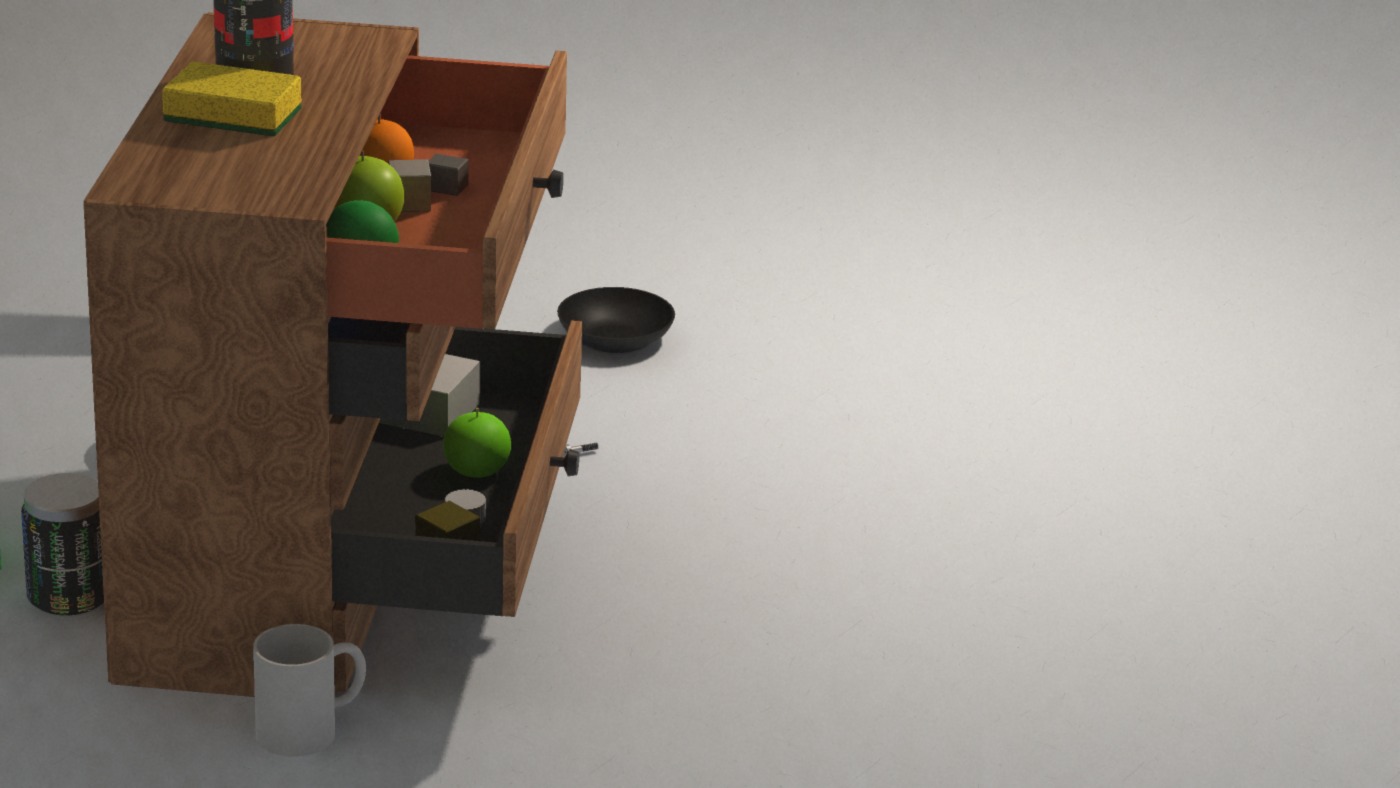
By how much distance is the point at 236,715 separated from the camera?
332.9cm

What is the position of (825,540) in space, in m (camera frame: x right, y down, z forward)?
(0.133, 0.156, 3.668)

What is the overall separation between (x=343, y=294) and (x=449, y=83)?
447 millimetres

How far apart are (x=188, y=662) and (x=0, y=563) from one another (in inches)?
12.32

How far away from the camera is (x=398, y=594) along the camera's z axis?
3.30m

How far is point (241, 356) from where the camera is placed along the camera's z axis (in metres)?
3.19

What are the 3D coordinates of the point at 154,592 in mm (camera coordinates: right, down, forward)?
(-524, 191, 3315)

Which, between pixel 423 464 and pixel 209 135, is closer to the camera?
pixel 209 135

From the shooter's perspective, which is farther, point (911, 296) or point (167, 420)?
point (911, 296)

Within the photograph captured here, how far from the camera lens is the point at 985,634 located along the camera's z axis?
3.51 meters

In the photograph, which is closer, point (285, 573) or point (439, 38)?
point (285, 573)

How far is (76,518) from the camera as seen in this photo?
3.43 m

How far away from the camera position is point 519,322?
4.10 meters

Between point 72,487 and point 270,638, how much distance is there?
0.32 metres

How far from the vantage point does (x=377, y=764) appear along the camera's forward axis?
326.3 cm

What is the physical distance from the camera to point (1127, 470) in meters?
3.83

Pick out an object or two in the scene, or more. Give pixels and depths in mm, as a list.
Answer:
- cube [414,184]: 3358 mm
- mug [299,688]: 3235 mm

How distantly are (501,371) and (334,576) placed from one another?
0.45 metres
